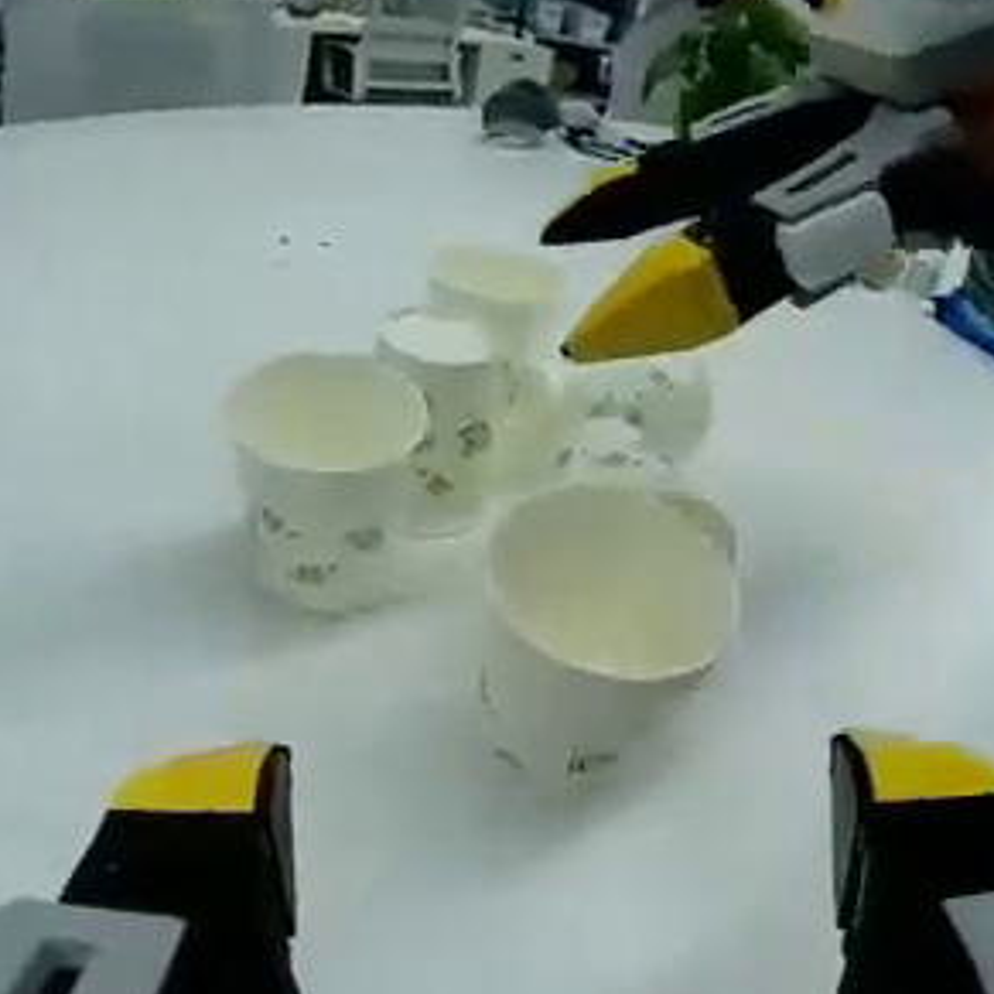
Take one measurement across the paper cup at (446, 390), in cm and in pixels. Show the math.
Actual size ≈ 9.7 cm
Edge pixels: (432, 317), (473, 525)
Size in the image = √((473 − 432)² + (525 − 317)²) = 212 px
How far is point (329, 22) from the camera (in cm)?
267.9
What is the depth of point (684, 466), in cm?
41.6
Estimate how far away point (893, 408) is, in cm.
54.8
